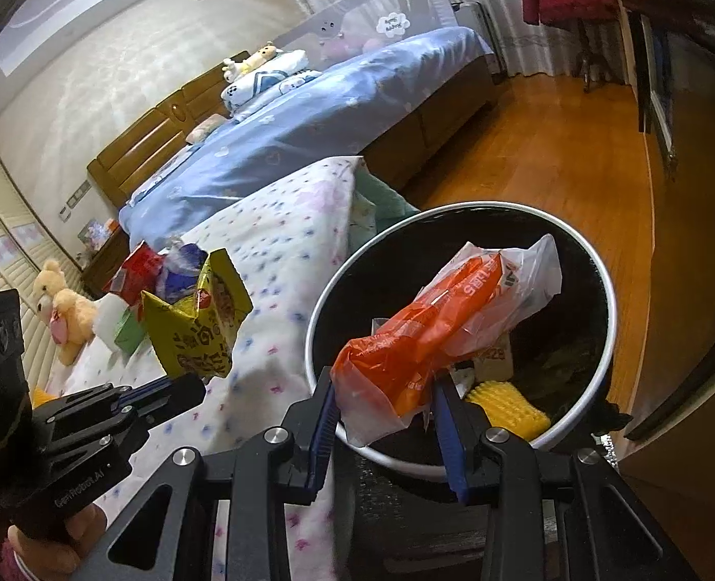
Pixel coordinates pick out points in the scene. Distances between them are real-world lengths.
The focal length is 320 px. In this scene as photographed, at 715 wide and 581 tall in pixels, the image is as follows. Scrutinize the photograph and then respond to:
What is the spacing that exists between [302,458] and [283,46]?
2619 millimetres

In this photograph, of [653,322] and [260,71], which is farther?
[260,71]

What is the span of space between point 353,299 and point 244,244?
0.482 feet

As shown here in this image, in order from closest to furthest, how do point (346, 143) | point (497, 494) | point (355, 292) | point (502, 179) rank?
point (497, 494) < point (355, 292) < point (346, 143) < point (502, 179)

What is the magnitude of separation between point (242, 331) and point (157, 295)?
14.7 centimetres

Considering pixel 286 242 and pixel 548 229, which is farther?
pixel 286 242

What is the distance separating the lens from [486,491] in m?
0.060

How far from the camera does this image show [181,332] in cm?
13.8

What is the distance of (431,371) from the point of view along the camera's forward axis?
0.103 m

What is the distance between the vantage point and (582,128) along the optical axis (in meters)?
0.955

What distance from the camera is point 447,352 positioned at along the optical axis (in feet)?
0.337

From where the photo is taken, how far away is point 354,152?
32.49 inches

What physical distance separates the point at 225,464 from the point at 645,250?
0.886 meters

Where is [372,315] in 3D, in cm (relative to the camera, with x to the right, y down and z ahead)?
(1.2, 2.0, 25.3)

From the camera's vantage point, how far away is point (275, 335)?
200mm

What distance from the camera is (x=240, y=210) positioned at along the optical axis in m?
0.398

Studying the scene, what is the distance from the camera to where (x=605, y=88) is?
1.117 meters

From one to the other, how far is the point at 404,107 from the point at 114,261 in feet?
6.322

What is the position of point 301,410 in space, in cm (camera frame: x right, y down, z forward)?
(-1.8, 3.6, 9.1)

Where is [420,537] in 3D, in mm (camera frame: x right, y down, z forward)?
(64, 270, 264)

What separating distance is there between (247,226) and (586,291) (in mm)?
328

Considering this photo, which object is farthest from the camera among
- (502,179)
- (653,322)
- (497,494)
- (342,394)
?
(502,179)
